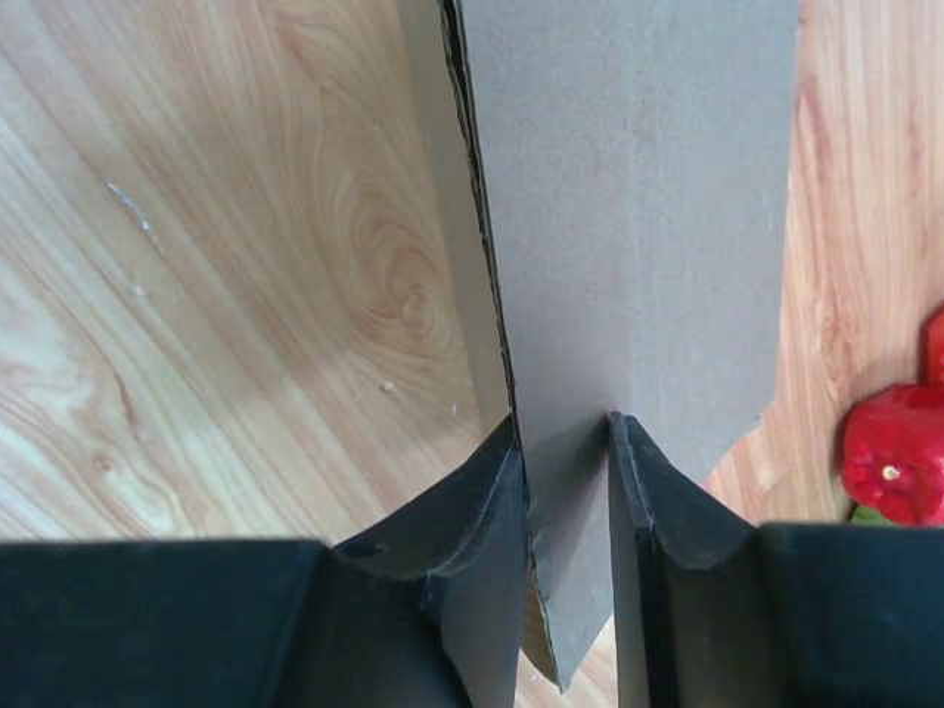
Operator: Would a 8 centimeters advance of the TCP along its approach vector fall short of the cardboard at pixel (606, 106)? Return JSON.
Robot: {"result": false}
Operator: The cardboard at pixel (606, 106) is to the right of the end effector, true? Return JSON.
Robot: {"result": true}
